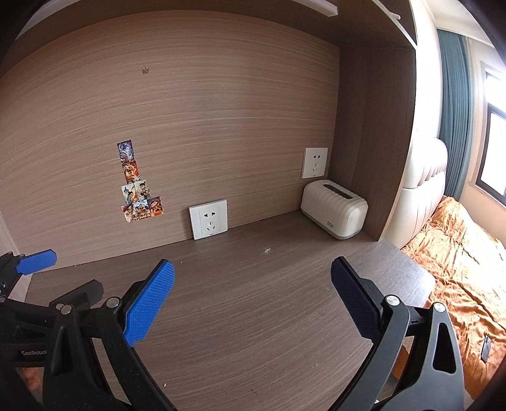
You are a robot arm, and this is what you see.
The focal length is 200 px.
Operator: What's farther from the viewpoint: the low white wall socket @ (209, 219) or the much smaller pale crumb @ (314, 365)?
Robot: the low white wall socket
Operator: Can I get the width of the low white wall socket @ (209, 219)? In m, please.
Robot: 0.086 m
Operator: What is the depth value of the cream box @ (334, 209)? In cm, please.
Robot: 43.2 cm
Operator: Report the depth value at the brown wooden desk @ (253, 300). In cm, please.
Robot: 30.1 cm
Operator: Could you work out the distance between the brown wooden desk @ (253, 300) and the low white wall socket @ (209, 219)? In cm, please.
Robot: 20.3 cm
